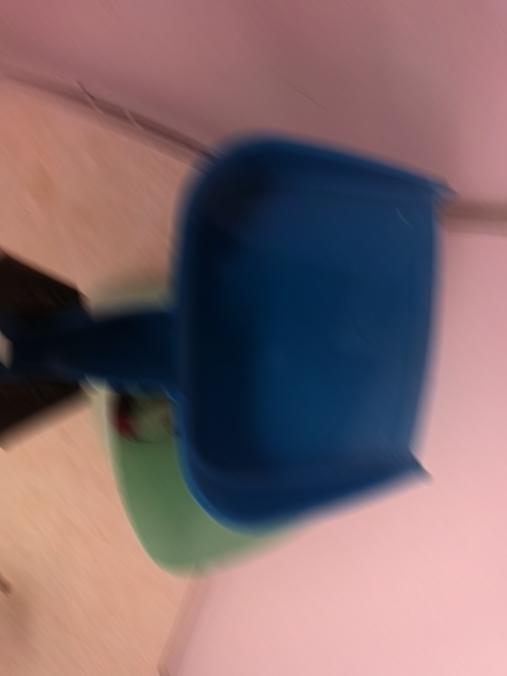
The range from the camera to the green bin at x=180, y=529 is twenty-eight centimetres.
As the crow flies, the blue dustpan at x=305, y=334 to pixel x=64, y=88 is forty-three centimetres.
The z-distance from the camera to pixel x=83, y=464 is forty-five centimetres.
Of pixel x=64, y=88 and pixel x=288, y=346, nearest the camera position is pixel x=288, y=346.
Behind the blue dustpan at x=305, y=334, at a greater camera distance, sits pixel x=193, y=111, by twenty-six centimetres.
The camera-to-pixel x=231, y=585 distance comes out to fifty-nine centimetres.
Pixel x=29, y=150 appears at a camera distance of thirty-two centimetres.
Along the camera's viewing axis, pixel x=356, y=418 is fourteen centimetres out.
